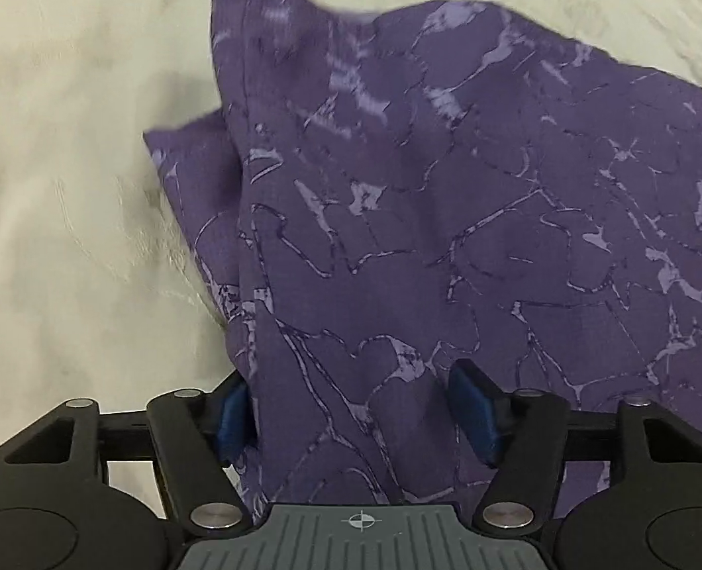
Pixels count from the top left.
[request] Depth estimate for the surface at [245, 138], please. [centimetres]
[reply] The surface at [245, 138] lies at roughly 15.4 cm from the camera.
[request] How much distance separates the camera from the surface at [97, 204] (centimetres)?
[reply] In camera coordinates, the surface at [97, 204] has a depth of 19.1 cm.
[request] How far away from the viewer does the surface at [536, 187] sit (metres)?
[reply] The surface at [536, 187] sits 0.178 m from the camera.
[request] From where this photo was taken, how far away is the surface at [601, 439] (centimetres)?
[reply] The distance from the camera to the surface at [601, 439] is 8.9 cm.
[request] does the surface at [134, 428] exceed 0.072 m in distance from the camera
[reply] yes
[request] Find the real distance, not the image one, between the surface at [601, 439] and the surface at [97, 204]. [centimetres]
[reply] Measured in 3D, the distance from the surface at [601, 439] to the surface at [97, 204] is 20.3 cm.
